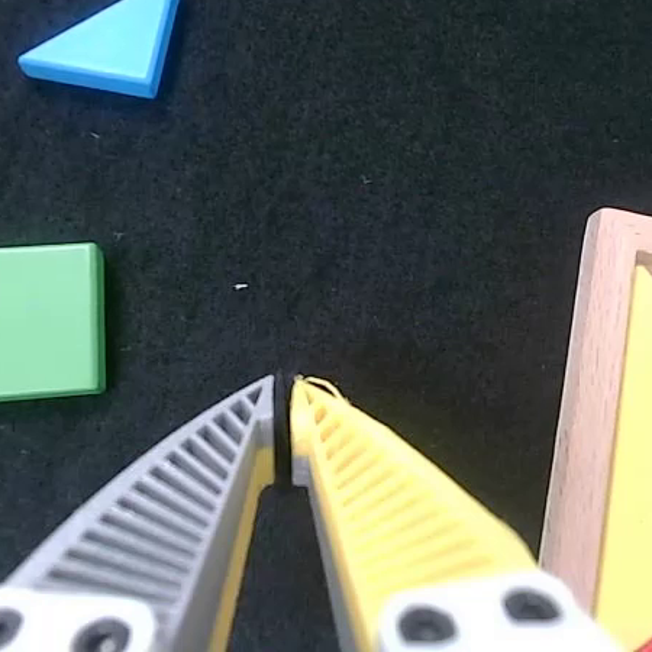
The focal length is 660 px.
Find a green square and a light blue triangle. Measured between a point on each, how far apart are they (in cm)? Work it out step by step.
Green square: pixel (21, 323), depth ≈ 15.1 cm
Light blue triangle: pixel (107, 44), depth ≈ 17.1 cm
Offset in the image plane ≈ 7.3 cm
Depth offset = 17.1 − 15.1 = 2.0 cm
Total distance = √(offset in the image plane² + depth offset²) = √(7.3² + 2.0²) = 7.6 cm
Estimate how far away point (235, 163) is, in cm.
17.2
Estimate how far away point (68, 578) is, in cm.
8.3
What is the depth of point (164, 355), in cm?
16.0
